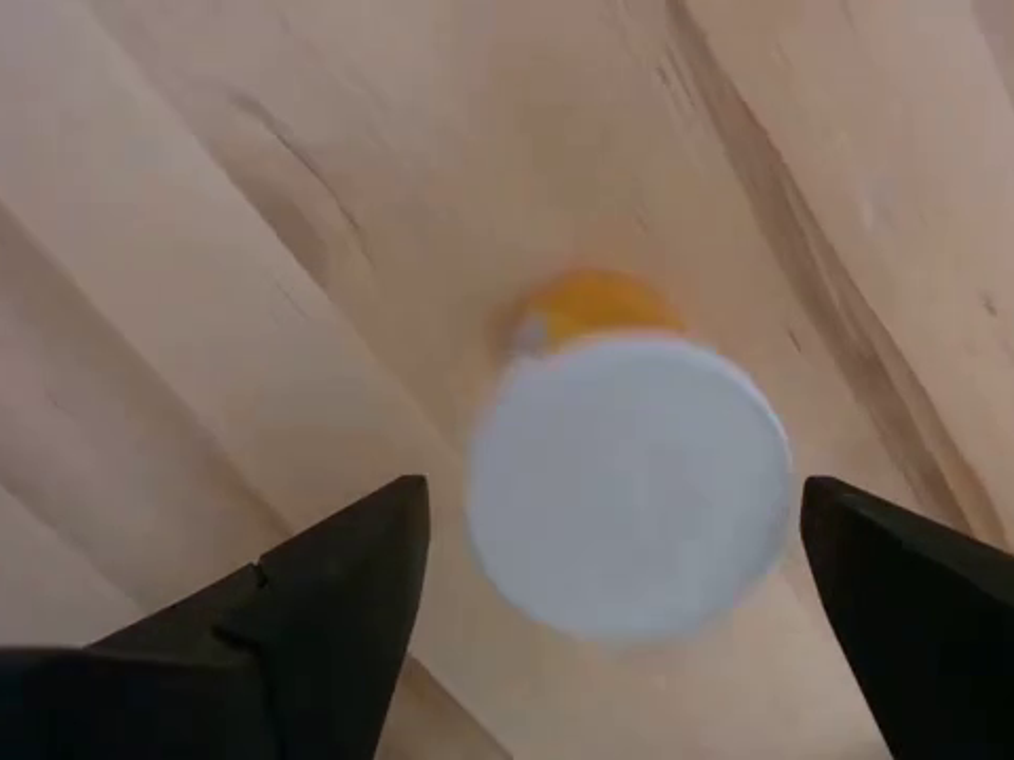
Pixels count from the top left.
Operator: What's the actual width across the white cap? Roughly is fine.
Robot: 0.04 metres
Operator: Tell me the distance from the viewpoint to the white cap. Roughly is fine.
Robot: 0.09 metres
